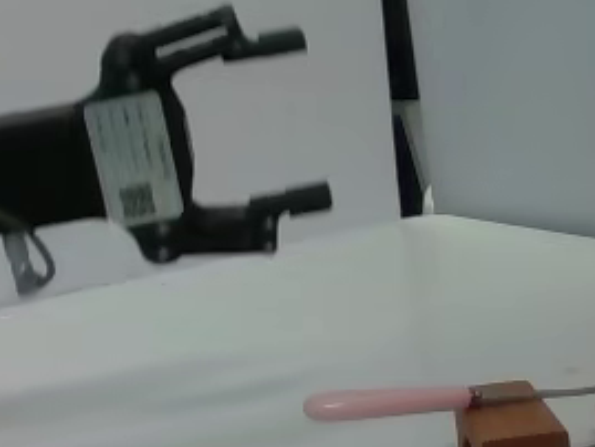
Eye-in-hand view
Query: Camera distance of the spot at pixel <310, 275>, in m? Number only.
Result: 0.869
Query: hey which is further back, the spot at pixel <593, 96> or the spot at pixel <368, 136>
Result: spot at pixel <368, 136>
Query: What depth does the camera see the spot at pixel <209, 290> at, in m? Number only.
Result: 0.859
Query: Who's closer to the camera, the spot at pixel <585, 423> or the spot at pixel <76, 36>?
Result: spot at pixel <585, 423>
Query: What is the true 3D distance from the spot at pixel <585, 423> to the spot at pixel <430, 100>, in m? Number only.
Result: 0.499
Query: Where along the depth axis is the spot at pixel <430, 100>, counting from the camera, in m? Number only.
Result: 1.004
